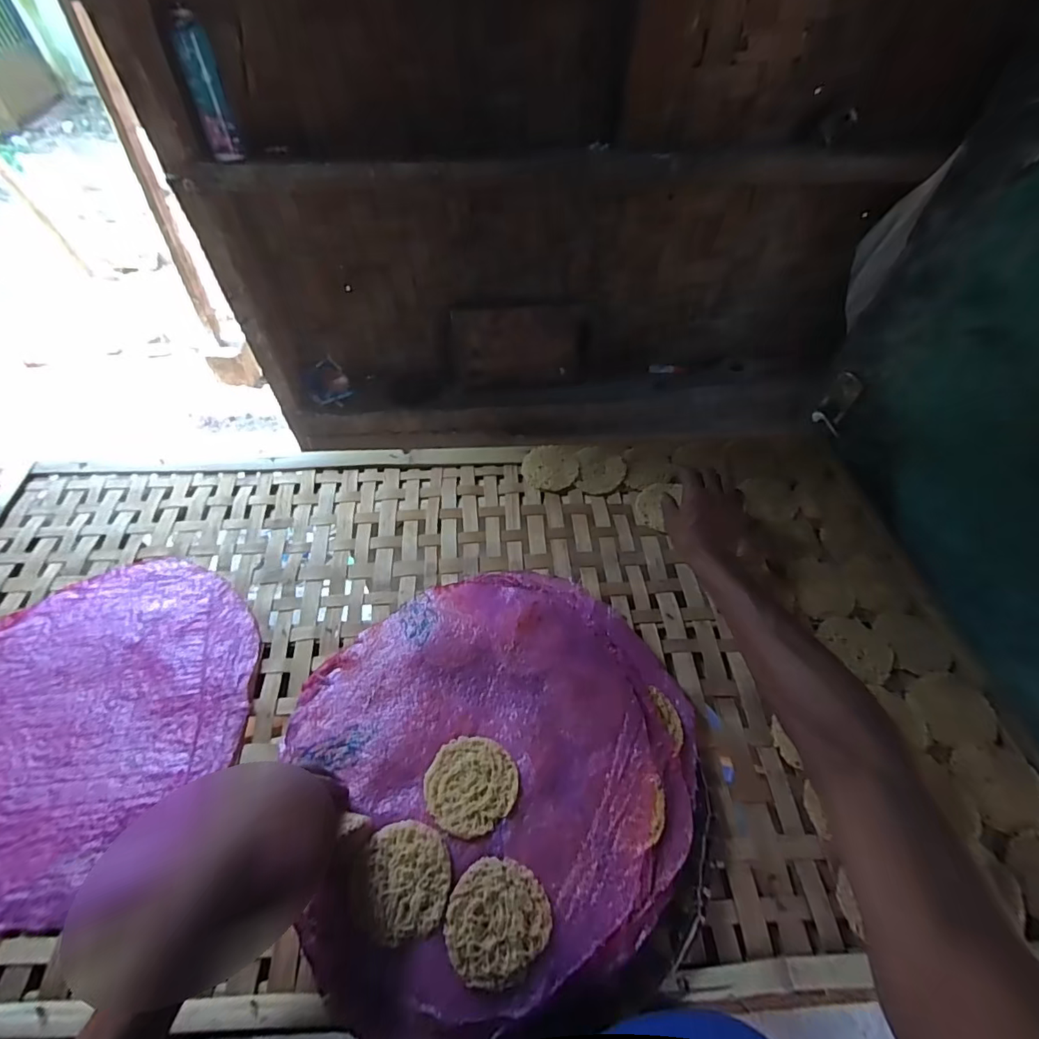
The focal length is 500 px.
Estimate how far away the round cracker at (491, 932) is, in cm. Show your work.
Opposite edges: (492, 856), (492, 992)
True size ~ 10.3 cm
Size in pixels = 992 - 856 = 136 px
Distance = focal length * true size / size in pixels = 500 * 10.3 / 136 = 37.9 cm
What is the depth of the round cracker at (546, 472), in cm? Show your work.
Opposite edges: (520, 469), (579, 469)
True size ~ 8.7 cm
Size in pixels = 579 - 520 = 59 px
Distance = focal length * true size / size in pixels = 500 * 8.7 / 59 = 73.7 cm
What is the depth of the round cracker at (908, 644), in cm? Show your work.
Opposite edges: (881, 613), (940, 673)
True size ~ 9.6 cm
Size in pixels = sqrt((940 - 881)**2 + (673 - 613)**2) = 84 px
Distance = focal length * true size / size in pixels = 500 * 9.6 / 84 = 57.1 cm
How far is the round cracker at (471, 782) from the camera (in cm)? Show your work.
Opposite edges: (471, 736), (471, 840)
True size ~ 9.2 cm
Size in pixels = 840 - 736 = 104 px
Distance = focal length * true size / size in pixels = 500 * 9.2 / 104 = 44.2 cm
